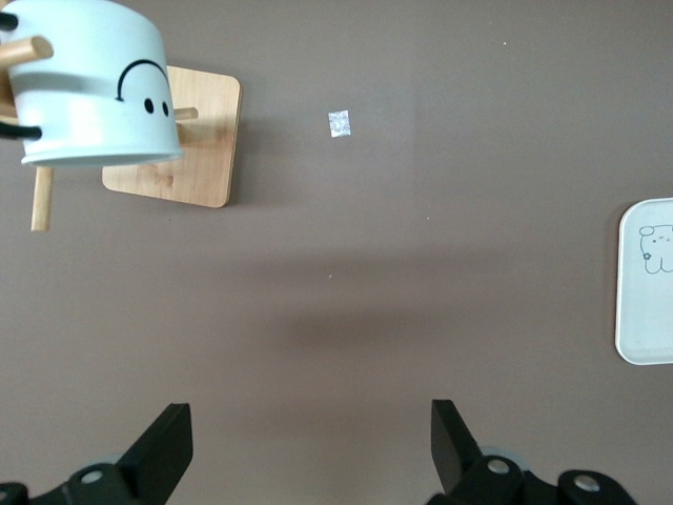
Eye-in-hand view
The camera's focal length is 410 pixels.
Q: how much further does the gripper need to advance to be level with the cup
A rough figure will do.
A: 8 centimetres
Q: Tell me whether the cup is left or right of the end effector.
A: left
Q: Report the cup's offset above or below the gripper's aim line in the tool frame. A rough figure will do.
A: up by 14 centimetres
